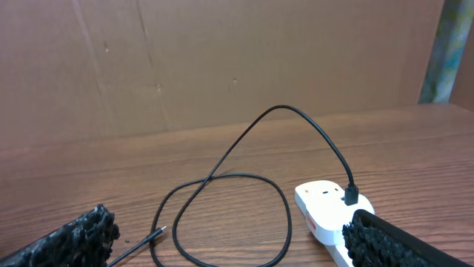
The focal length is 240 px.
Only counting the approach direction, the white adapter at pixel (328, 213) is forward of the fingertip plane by 0.13 meters.
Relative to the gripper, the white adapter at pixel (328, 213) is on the right.
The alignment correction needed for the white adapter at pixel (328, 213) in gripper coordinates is 0.10 meters right and 0.12 meters down.
